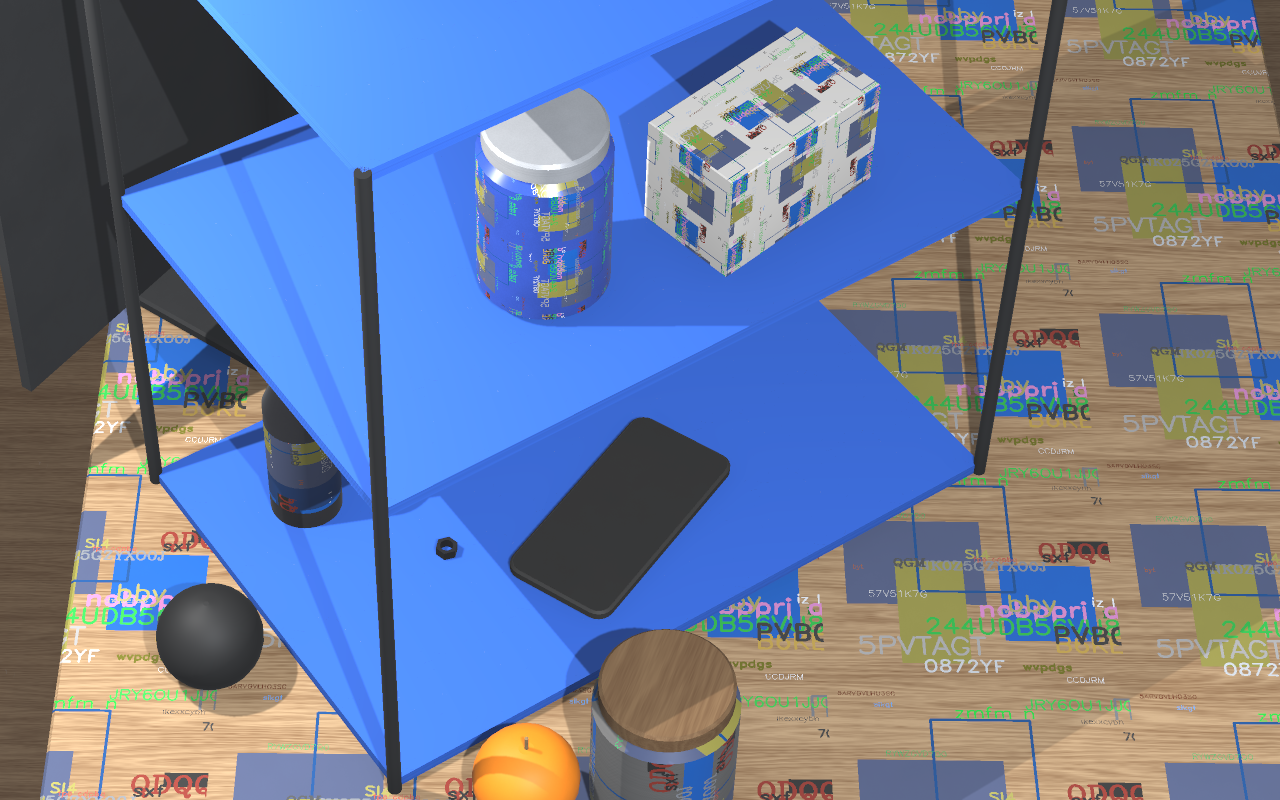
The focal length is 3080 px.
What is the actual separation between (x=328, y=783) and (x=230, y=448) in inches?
10.83

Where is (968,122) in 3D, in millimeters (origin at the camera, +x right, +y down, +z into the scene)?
(246, -208, 2305)

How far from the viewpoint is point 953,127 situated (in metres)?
1.911

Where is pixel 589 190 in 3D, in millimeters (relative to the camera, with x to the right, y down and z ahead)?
(-28, -117, 1719)

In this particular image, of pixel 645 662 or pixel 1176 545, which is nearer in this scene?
pixel 645 662

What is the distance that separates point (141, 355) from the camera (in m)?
1.954

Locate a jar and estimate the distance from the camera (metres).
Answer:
(664,720), 1.793 metres

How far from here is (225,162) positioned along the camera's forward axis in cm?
187.1

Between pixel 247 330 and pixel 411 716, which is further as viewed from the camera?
pixel 411 716

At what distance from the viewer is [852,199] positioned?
1866 millimetres

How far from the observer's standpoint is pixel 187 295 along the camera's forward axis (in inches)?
84.62

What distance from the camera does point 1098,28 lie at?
2.380 meters

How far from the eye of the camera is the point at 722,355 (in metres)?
2.129

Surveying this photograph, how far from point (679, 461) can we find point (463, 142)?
29.1 cm

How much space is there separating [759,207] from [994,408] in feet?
0.993

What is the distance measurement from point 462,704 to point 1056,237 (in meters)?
0.596

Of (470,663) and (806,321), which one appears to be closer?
(470,663)

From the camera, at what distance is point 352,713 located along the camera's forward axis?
1.919 metres
